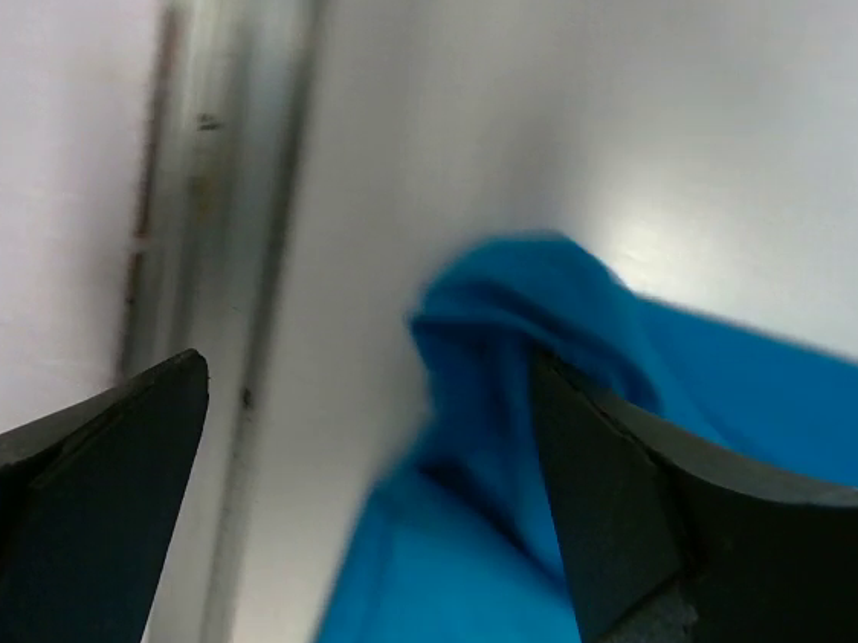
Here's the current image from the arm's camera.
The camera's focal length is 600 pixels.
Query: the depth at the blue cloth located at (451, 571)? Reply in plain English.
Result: About 180mm from the camera.
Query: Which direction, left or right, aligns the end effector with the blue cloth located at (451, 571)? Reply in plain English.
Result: Right, judging by the image.
